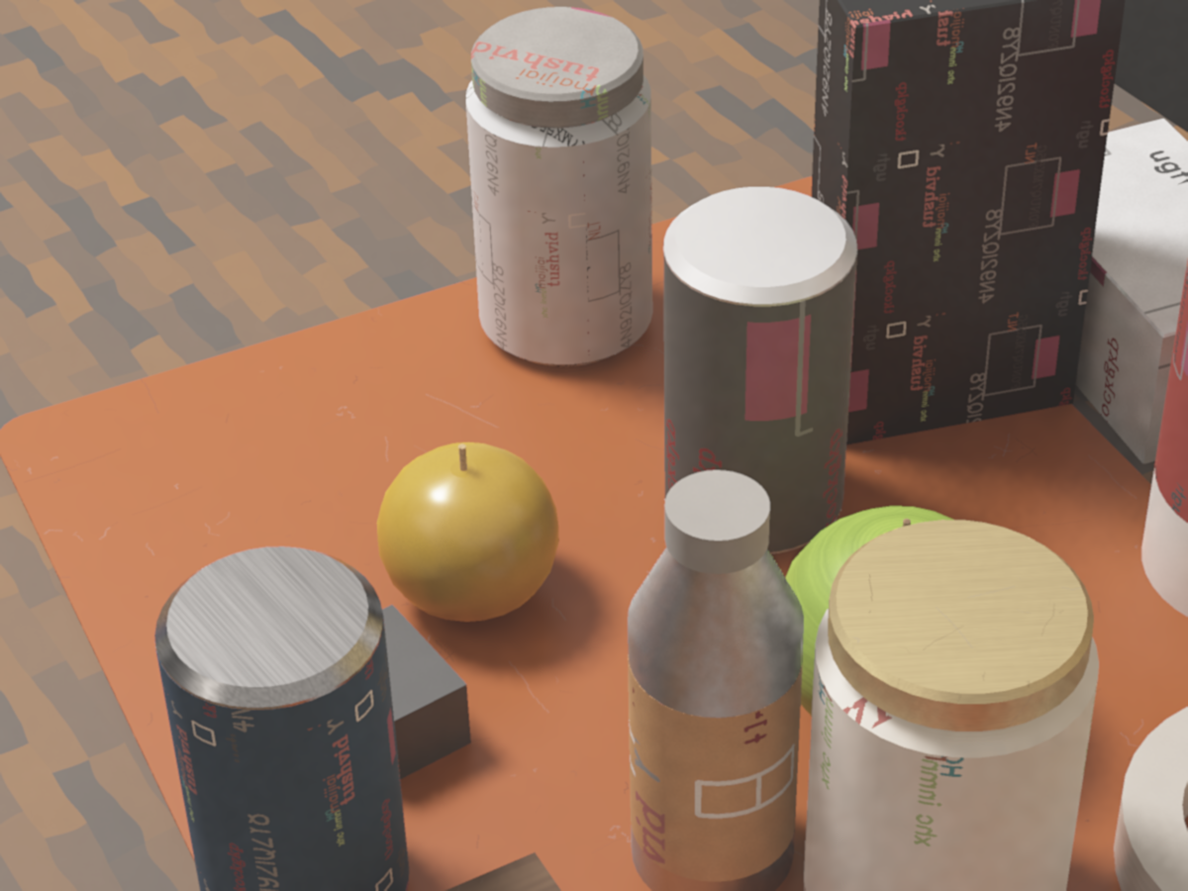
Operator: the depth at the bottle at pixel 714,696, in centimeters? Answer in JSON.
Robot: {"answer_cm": 75.5}
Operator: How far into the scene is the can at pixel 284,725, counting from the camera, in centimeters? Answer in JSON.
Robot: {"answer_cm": 73.3}
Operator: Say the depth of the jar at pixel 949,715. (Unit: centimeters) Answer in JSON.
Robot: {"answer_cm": 71.4}
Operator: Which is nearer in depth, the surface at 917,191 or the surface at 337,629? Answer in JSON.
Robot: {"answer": "surface at 337,629"}
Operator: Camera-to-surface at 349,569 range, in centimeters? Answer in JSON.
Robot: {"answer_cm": 76.4}
